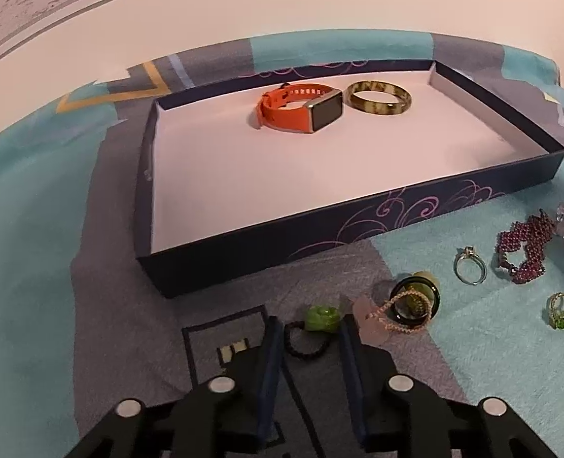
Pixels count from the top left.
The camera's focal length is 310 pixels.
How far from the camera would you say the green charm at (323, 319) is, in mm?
It's roughly 122 mm from the lens.
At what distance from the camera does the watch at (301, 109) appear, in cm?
About 21.4 cm.
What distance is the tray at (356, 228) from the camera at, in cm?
I'd estimate 14.7 cm.
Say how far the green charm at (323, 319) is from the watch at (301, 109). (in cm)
Looks like 15.4 cm.
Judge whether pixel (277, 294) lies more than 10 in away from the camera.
no
